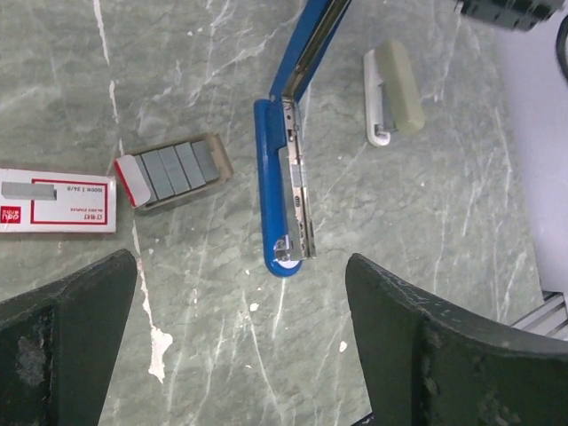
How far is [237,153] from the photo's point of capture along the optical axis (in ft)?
1.045

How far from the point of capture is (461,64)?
1.820 ft

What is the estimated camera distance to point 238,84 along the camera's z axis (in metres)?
0.326

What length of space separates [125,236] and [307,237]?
0.138 meters

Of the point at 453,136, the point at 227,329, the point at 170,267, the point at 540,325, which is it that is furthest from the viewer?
the point at 540,325

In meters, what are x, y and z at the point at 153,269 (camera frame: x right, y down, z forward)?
(-0.093, 0.040, 0.266)

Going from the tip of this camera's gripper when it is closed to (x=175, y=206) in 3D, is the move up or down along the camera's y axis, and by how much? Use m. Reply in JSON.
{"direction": "up", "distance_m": 0.023}

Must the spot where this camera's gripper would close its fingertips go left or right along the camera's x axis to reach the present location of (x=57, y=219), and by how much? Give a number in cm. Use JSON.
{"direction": "left", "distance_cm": 11.8}

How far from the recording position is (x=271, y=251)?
319mm

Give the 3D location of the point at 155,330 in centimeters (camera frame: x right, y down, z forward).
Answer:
(-9.0, 8.3, 26.2)

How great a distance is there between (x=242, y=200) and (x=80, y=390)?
0.227 m

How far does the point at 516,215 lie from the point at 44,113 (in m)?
0.627

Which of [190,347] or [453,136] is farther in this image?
[453,136]

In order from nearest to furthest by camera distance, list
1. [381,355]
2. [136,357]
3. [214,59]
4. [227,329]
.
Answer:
[381,355] < [136,357] < [227,329] < [214,59]

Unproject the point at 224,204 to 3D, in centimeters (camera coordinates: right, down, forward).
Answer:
(-4.8, -0.7, 30.5)

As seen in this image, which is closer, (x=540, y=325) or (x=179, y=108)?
(x=179, y=108)

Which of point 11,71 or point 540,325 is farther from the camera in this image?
point 540,325

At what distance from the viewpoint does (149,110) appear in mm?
277

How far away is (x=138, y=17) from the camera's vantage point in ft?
0.918

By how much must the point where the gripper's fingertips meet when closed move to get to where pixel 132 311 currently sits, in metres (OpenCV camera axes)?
(-0.086, 0.049, 0.106)

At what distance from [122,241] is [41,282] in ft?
0.181

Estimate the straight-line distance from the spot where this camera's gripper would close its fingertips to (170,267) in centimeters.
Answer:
14.3

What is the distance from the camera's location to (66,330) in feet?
0.297

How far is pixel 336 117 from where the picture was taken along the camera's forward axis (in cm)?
39.3

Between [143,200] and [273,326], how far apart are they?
153 mm

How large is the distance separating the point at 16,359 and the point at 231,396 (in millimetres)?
246

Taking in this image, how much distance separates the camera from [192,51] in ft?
0.995
